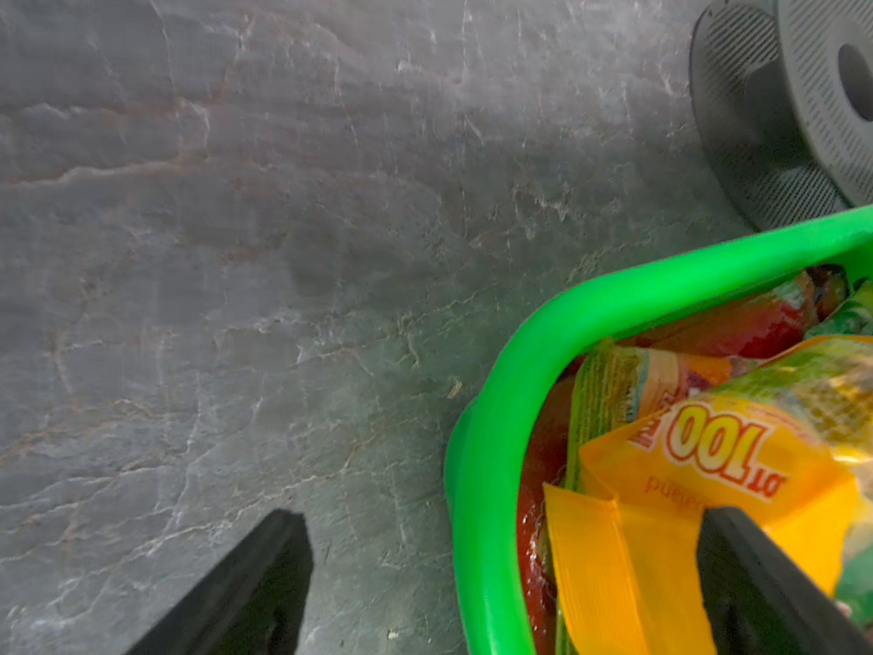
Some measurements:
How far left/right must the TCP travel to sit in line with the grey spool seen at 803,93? 7.4 inches right
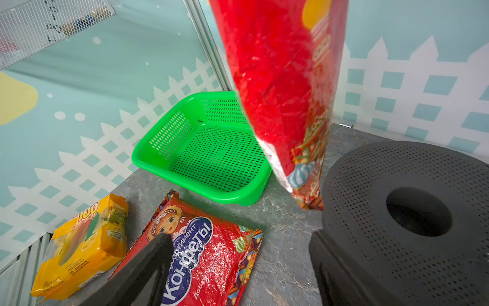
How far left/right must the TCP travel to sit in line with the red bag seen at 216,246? 1.6 inches left
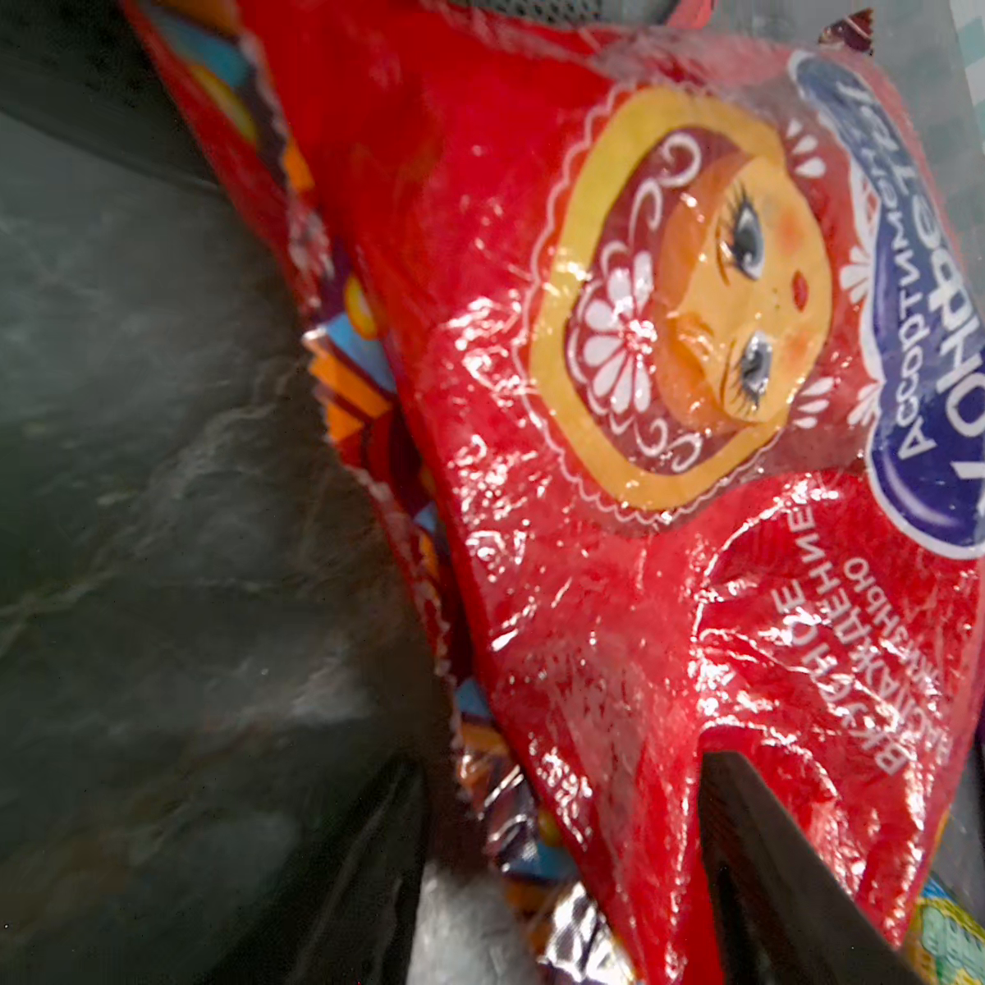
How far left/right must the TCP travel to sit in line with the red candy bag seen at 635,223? 0.5 inches right
